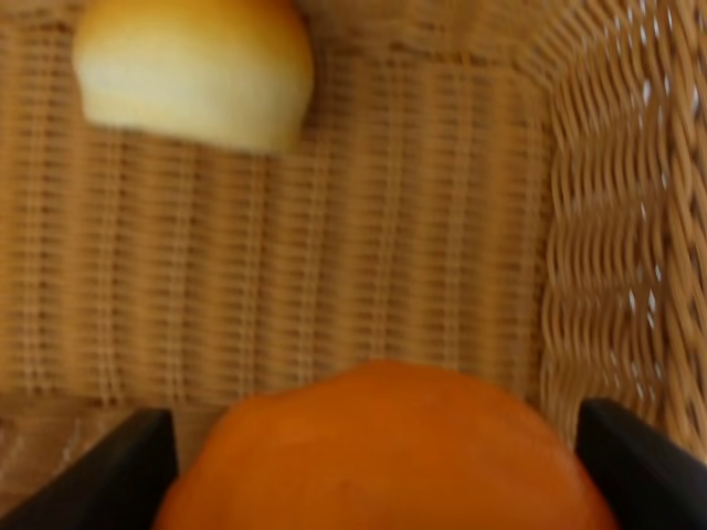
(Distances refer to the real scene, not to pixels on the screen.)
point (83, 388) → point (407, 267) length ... 4.9 inches
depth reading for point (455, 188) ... 9.8 inches
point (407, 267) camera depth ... 9.7 inches
